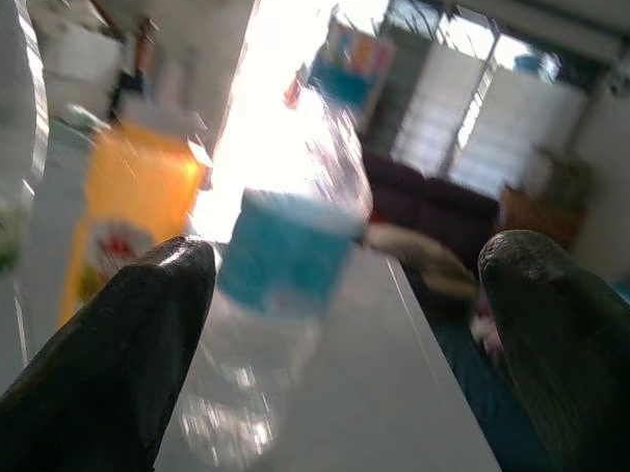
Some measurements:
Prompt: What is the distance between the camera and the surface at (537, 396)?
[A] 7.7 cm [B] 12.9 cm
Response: [A]

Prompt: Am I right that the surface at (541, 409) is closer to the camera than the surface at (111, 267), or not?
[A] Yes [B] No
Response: [A]

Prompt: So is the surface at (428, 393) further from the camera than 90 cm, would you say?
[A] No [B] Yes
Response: [A]

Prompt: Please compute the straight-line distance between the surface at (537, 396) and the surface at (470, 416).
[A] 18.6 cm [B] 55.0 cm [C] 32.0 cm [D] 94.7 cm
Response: [C]

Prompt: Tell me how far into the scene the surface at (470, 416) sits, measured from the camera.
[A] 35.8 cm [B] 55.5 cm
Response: [A]

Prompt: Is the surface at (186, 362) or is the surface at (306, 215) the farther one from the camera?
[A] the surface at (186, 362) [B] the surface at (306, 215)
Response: [B]

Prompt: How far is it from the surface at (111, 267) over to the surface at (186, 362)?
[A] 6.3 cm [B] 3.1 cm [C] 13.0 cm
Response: [C]

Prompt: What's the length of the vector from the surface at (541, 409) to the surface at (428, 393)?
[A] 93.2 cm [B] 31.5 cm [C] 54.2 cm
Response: [B]

